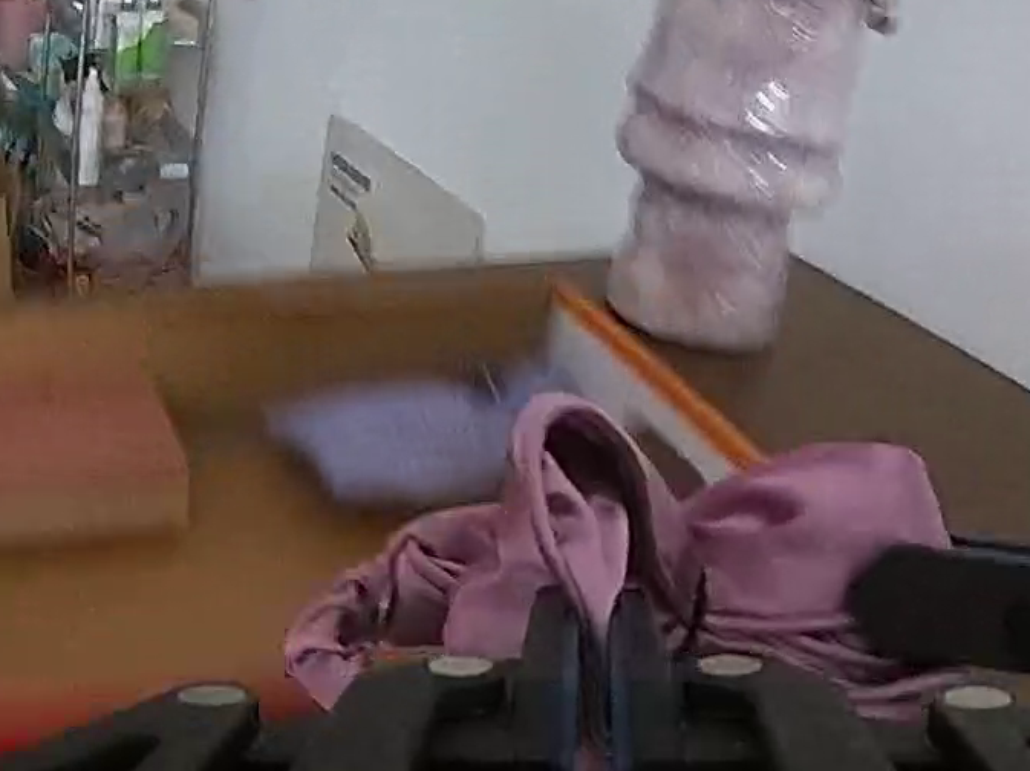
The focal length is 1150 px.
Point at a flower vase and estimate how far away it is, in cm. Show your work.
Pixel: (743, 77)
Edges: (622, 123), (837, 170)
Size in pixels = sqrt((837 - 622)^2 + (170 - 123)^2) = 220 px
Real size ≈ 12.9 cm
Distance = focal length * real size / size in pixels = 1150 * 12.9 / 220 = 67.4 cm
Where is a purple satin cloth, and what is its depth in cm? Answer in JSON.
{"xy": [582, 505], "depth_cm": 15.3}
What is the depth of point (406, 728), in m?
0.09
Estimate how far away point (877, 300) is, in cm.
85.0
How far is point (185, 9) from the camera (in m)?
1.90
